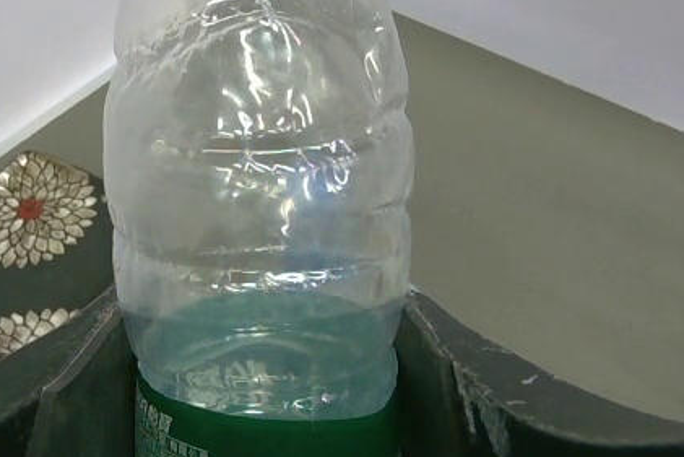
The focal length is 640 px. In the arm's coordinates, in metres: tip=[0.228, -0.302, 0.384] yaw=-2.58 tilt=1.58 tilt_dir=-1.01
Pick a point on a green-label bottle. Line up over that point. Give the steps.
Green-label bottle: pixel (259, 303)
Going straight down, the gripper lands at: (267, 287)
Offset right in the image ≈ 0.003 m
Offset up in the image ≈ -0.033 m
Image right, in the arm's axes = (cos(yaw), sin(yaw)) = (cos(-2.58), sin(-2.58)) = (-0.846, -0.533)
Image up, in the arm's axes = (-sin(yaw), cos(yaw)) = (0.533, -0.846)
Move = offset right × image right + offset up × image up = 0.003 × (-0.846, -0.533) + (-0.033) × (0.533, -0.846) = (-0.020, 0.026) m
New position = tip + move = (0.228, -0.302) + (-0.020, 0.026) = (0.208, -0.276) m
Distance to move = √((-0.020)² + 0.026²) = 0.033 m
Lined up already (within 0.02 m)? 0.033 ≥ 0.02, so no
